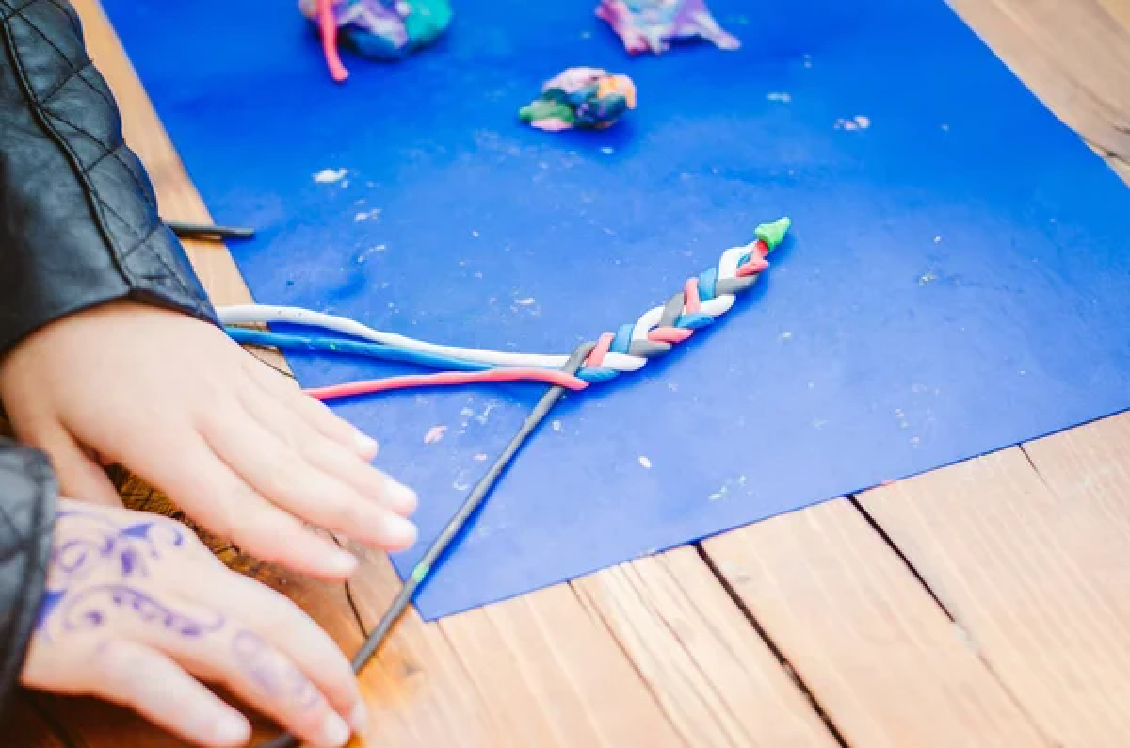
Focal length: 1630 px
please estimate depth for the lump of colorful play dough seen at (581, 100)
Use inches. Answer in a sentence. It's 17.3 inches away.
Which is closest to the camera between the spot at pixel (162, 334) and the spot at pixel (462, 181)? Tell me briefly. The spot at pixel (162, 334).
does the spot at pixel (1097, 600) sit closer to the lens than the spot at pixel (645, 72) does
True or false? True
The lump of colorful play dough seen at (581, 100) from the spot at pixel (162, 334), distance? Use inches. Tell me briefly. roughly 6.0 inches
